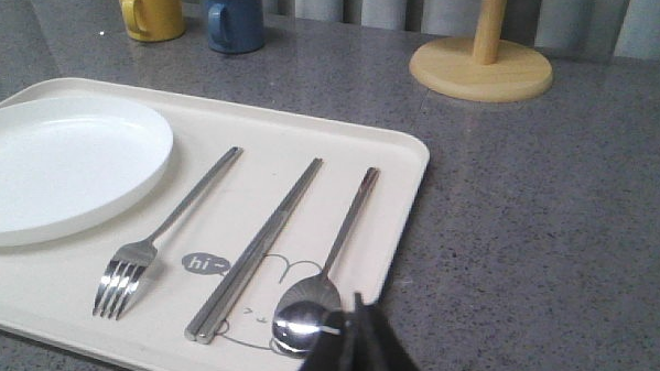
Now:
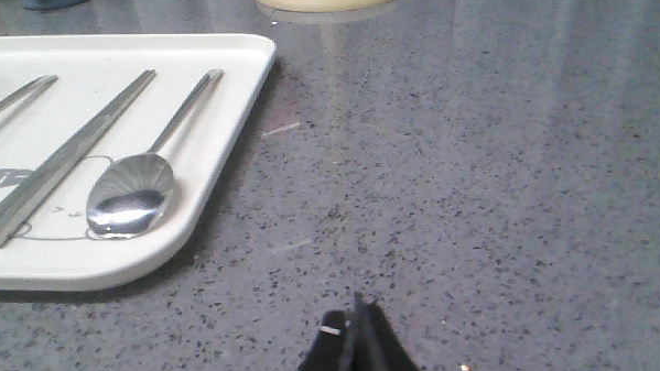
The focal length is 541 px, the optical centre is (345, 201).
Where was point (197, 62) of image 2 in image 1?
[358, 154]
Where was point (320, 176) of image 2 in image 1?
[457, 321]
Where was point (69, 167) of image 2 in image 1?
[256, 264]
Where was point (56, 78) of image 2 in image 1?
[242, 151]
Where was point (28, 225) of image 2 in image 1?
[226, 323]
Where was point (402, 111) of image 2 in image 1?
[538, 256]
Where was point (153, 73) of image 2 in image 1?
[321, 161]
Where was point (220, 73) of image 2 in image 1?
[378, 172]
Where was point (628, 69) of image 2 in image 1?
out of view
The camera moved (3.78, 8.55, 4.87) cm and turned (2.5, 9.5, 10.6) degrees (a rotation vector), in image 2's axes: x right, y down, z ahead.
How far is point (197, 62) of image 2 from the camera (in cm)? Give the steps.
Same point in image 1: (358, 154)
Lens distortion: small
Corrected for the turn = (358, 154) rotated by (-2.5, -9.5, -10.6) degrees = (262, 184)
Parallax in y = 184 - 62 = 122 px
Pixels from centre = 184 - 201 = -17 px
Depth = (focal length * move down - pixels from centre * move ahead) / parallax = (541 * 8.55 - (-17) * 4.87) / 122 = (4625.55 - (-82.79)) / 122 = 4708.34 / 122 = 38.6 cm
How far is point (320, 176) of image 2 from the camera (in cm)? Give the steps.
Same point in image 1: (457, 321)
Lens distortion: small
Corrected for the turn = (457, 321) rotated by (-2.5, -9.5, -10.6) degrees = (389, 329)
Parallax in y = 329 - 176 = 153 px
Pixels from centre = 329 - 201 = 128 px
Depth = (focal length * move down - pixels from centre * move ahead) / parallax = (541 * 8.55 - 128 * 4.87) / 153 = (4625.55 - 623.36) / 153 = 4002.19 / 153 = 26.2 cm
